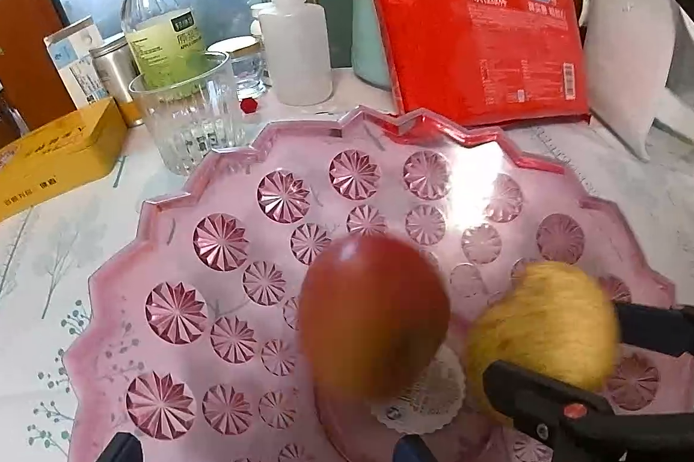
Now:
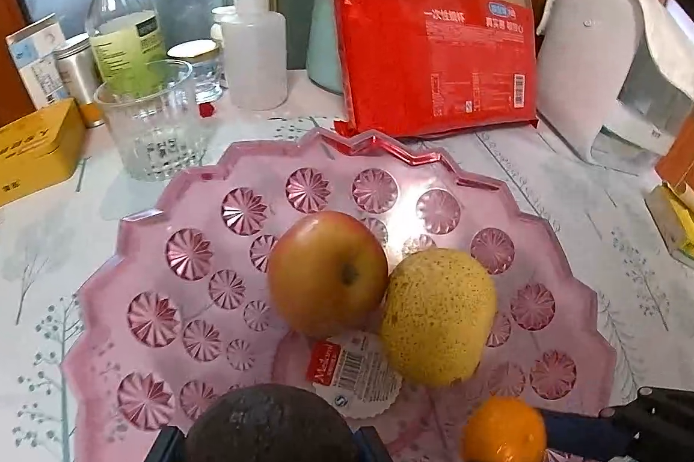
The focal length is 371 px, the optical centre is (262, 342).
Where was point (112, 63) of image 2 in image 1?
[150, 59]
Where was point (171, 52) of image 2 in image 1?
[210, 49]
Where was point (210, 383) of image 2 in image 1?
[241, 389]
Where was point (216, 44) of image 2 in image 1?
[256, 39]
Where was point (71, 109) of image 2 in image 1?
[110, 107]
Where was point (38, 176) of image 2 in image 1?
[74, 172]
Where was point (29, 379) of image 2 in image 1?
[49, 375]
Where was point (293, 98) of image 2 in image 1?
[340, 94]
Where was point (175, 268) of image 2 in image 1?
[205, 257]
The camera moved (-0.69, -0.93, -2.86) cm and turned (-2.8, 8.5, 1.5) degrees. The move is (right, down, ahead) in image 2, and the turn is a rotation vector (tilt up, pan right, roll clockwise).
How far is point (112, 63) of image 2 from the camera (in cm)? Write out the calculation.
Match in image 1: (150, 59)
Lens distortion: too large to triangulate
Depth ≈ 26.4 cm
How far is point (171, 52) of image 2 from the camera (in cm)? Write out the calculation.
Match in image 1: (210, 49)
Lens distortion: too large to triangulate
Depth ≈ 29.6 cm
